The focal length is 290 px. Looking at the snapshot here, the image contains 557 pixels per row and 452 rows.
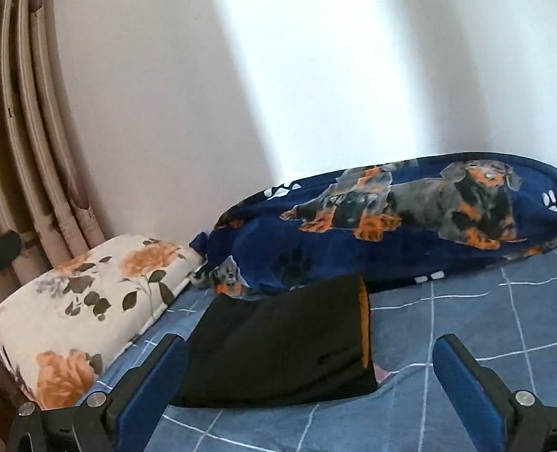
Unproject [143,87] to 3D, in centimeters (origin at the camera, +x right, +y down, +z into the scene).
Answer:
(-39.1, -40.0, 70.3)

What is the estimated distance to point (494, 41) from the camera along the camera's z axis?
0.368 meters

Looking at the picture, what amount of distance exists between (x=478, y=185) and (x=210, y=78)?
0.615 metres

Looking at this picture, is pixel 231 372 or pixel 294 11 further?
pixel 294 11

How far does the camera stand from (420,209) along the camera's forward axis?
41.5 cm

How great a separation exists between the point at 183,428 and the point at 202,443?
4.5cm

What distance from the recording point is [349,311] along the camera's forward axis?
35.3 centimetres

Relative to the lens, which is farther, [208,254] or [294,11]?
[208,254]

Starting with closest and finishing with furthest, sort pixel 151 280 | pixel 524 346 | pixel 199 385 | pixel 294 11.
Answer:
pixel 524 346 < pixel 199 385 < pixel 294 11 < pixel 151 280

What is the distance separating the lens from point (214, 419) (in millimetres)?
309

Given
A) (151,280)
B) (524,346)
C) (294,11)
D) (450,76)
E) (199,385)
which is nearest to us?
(524,346)

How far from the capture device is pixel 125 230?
969 millimetres

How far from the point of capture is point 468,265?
0.380 meters

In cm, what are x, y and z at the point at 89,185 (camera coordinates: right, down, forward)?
(-74.7, -17.2, 96.5)

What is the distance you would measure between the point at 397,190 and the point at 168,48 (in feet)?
2.174

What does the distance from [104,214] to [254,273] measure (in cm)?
78.3

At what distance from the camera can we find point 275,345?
38.3 centimetres

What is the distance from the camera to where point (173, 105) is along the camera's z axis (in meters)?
0.694

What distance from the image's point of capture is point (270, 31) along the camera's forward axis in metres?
0.533

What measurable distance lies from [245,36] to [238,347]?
62.6cm

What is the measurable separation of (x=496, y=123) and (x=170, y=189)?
838mm

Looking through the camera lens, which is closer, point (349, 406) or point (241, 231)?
point (349, 406)

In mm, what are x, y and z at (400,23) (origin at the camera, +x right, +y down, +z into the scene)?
(220, -406, 434)
